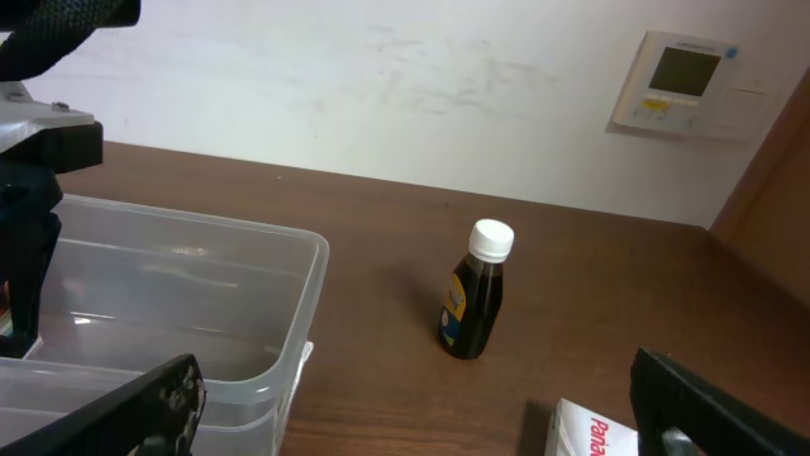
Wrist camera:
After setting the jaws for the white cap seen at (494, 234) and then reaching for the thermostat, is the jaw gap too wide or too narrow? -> too narrow
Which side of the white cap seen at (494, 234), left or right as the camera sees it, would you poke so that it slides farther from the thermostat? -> right
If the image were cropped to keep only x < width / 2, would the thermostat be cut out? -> yes
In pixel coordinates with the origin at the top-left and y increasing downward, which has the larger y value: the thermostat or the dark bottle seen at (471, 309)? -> the dark bottle
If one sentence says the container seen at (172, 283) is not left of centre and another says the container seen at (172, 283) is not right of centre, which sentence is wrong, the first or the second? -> the first
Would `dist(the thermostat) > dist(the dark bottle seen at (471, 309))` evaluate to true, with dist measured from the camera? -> yes
